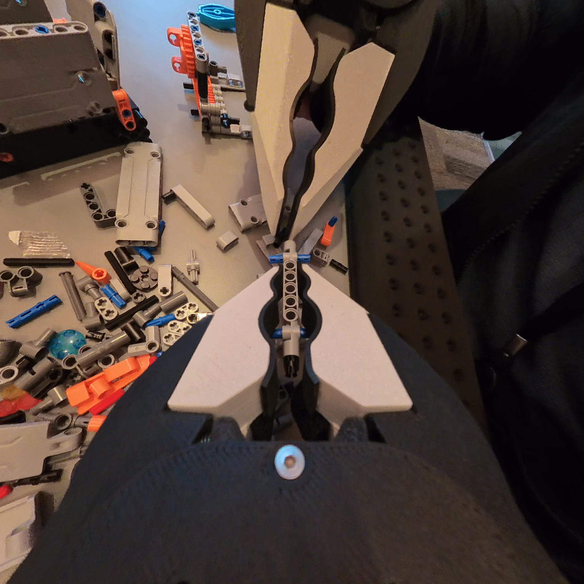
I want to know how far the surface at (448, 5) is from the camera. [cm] It's 20.1 cm away.
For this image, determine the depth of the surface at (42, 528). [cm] It's about 10.9 cm away.
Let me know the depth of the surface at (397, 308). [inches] 7.3 in, roughly.
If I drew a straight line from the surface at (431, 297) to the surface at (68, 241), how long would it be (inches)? I'd say 10.2 in.
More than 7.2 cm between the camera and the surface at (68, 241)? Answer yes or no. yes
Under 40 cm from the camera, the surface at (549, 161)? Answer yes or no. yes
